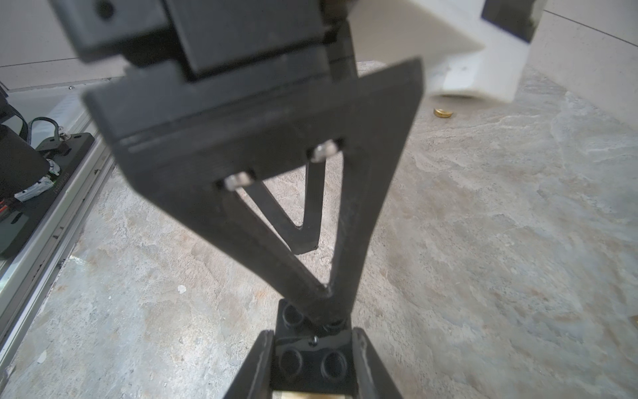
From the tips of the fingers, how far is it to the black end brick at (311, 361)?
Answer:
0.014 m.
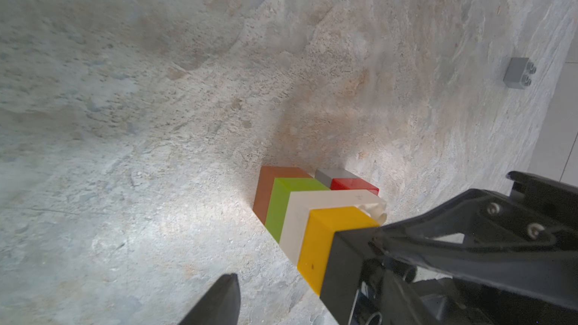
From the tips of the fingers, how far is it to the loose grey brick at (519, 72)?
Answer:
0.379 m.
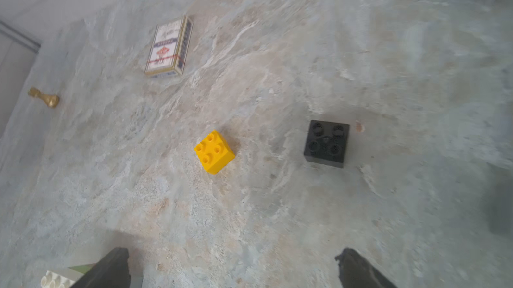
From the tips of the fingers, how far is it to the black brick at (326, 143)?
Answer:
0.131 m.
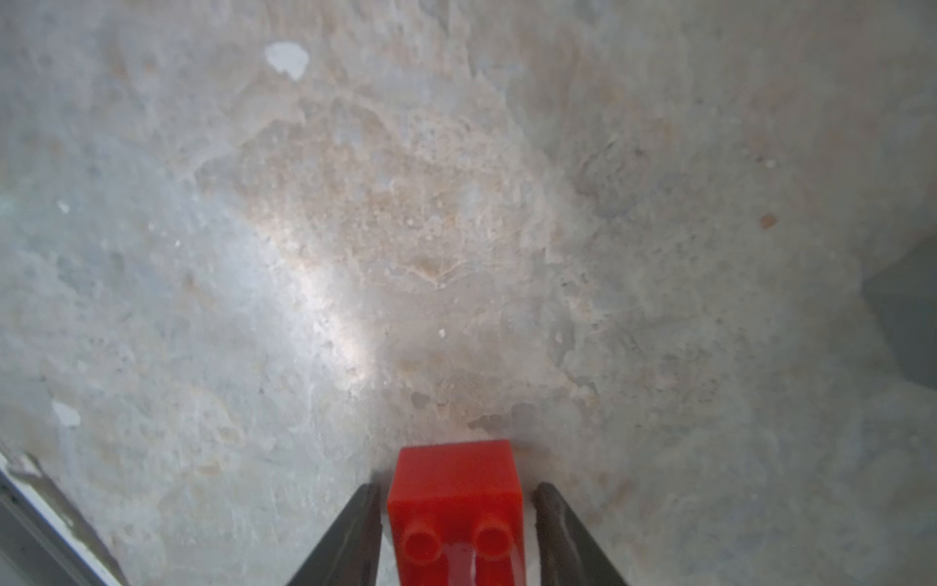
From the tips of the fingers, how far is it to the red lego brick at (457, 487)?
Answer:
0.022 m.
